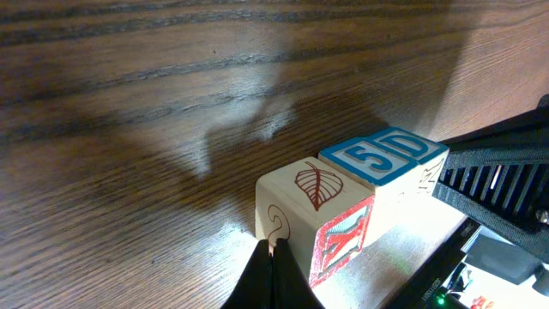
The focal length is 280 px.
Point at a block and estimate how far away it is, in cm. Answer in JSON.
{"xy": [313, 202], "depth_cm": 8.6}
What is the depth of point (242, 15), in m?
0.070
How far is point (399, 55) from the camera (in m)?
0.122
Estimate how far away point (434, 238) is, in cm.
32.5
